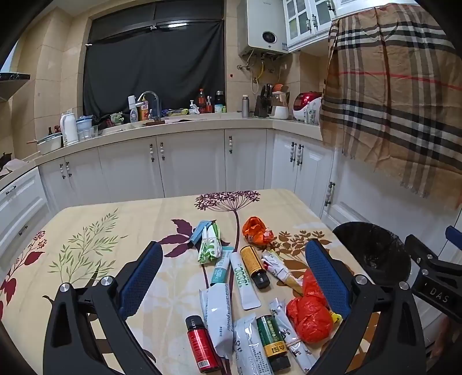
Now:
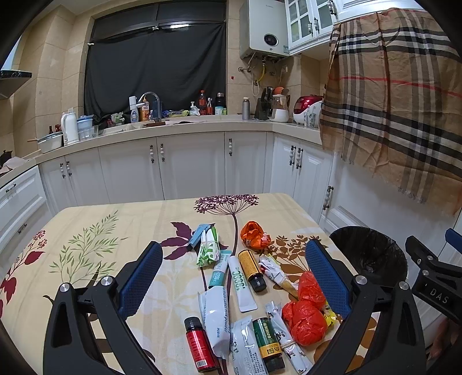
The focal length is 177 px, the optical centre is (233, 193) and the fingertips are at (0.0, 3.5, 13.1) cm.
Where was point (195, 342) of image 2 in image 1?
[197, 342]
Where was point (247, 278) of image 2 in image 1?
[249, 275]
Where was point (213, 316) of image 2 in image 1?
[215, 314]
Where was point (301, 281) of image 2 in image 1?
[306, 276]
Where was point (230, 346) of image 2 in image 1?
[233, 345]
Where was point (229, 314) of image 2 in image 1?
[231, 312]
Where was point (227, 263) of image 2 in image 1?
[229, 260]
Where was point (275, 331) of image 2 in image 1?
[279, 328]
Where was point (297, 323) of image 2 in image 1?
[302, 320]
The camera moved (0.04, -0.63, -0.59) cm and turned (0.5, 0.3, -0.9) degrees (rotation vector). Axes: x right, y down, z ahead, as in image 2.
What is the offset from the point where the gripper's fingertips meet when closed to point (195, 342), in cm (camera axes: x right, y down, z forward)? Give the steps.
Match in image 1: (197, 342)
Lens distortion: too large to triangulate
Depth: about 13.7 cm
Right of the camera: about -4.1 cm
Down from the camera: about 16.1 cm
From the fingertips = (right, down, depth) - fingertips = (-4.1, 16.1, 13.7) - (0.0, 3.5, 13.1) = (-4.1, 12.6, 0.6) cm
Between the fingers? no
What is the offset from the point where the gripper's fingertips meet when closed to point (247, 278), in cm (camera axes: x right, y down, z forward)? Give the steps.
Match in image 1: (249, 275)
Lens distortion: small
Without the rotation = (249, 275) rotated by (-0.5, -0.3, 0.9) degrees = (247, 277)
Shift in y = 277 - 278 = -1 px, too small to triangulate
Depth: about 23.9 cm
Right of the camera: about 2.0 cm
Down from the camera: about 12.5 cm
From the fingertips = (right, down, depth) - fingertips = (2.0, 12.5, 23.9) - (0.0, 3.5, 13.1) = (2.0, 9.0, 10.8) cm
Between the fingers? no
